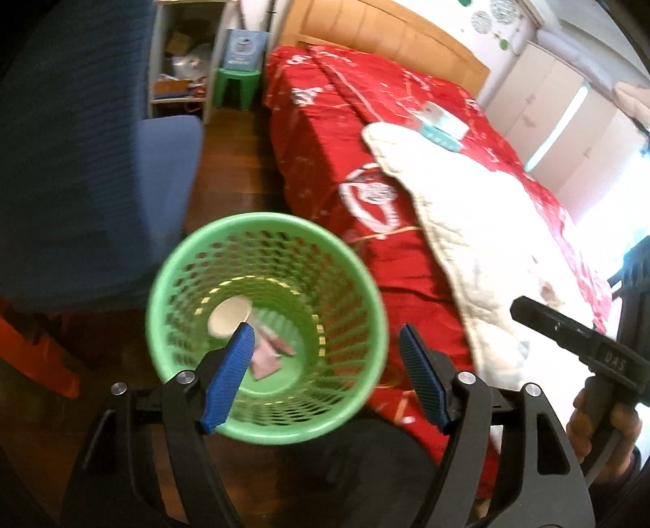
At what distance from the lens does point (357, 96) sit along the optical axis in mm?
634

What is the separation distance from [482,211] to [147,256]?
0.494 metres

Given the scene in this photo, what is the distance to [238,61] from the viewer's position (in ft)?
3.542

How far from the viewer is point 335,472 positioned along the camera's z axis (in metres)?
0.227

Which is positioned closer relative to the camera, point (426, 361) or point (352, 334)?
point (426, 361)

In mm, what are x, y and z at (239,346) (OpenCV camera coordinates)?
(-37, 36, 98)

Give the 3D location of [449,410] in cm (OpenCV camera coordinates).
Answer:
(3.8, 4.6, 6.1)

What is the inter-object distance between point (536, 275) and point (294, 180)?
646 millimetres

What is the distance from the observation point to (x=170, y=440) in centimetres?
4.3

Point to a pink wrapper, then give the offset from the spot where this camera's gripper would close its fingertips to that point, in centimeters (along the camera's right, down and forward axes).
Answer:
[268, 358], offset (-10.9, 14.4, 30.6)

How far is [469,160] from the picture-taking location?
0.603 m

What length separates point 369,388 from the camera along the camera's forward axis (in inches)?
9.64

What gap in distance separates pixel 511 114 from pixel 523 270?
7.662 feet

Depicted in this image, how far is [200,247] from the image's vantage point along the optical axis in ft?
0.894

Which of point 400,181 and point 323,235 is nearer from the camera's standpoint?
point 323,235

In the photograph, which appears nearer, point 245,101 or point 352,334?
point 352,334

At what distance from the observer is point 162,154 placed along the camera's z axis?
34.2 cm

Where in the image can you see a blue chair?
[81, 163]

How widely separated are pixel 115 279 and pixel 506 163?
167.0 cm
